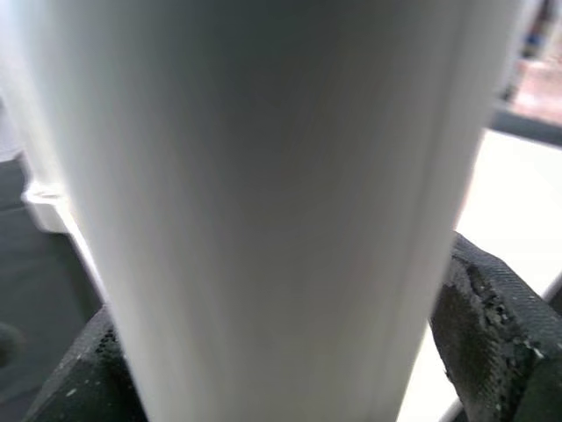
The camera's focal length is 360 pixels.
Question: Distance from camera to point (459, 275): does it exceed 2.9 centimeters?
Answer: Yes

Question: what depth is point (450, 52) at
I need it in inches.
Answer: 1.7

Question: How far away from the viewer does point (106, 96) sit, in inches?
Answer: 1.7

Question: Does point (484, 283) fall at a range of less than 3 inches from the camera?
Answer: Yes

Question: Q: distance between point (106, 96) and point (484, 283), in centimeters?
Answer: 6.8

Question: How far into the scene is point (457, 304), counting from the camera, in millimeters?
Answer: 68

